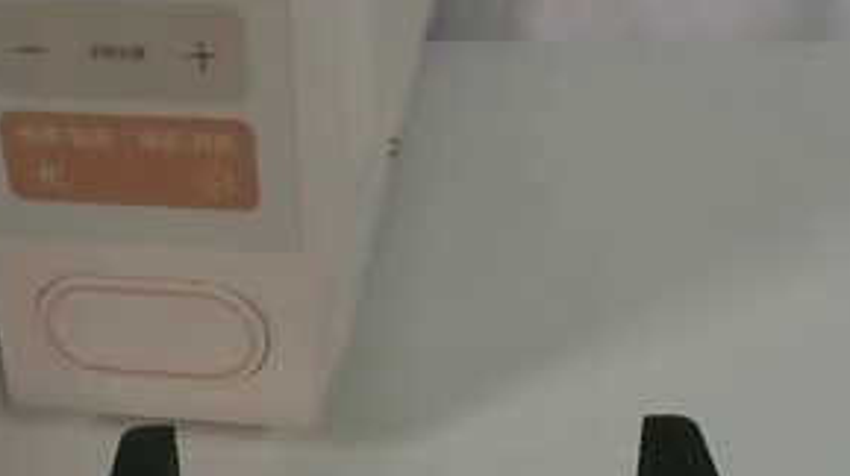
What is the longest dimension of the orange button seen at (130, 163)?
5.8 cm.

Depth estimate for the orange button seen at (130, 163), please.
25.7 cm.

